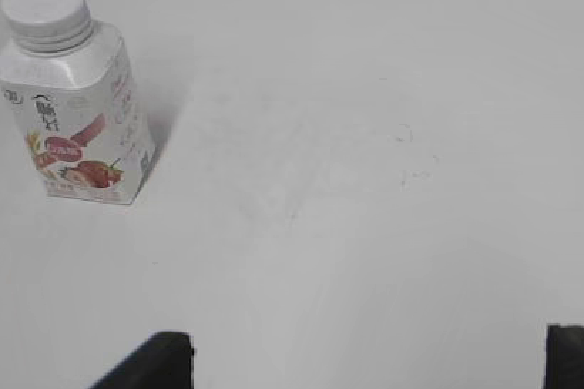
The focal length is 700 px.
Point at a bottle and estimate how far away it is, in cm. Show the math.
Pixel: (74, 111)
Edges: (14, 115), (132, 75)
Span in the image = √((132 - 14)² + (115 - 75)²) = 125 px
Real span ≈ 6.5 cm
Depth = focal length · real span / span in the image = 700 · 6.5 / 125 = 36.4 cm
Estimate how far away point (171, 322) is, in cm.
38.8
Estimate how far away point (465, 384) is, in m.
0.375
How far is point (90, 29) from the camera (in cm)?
36.8
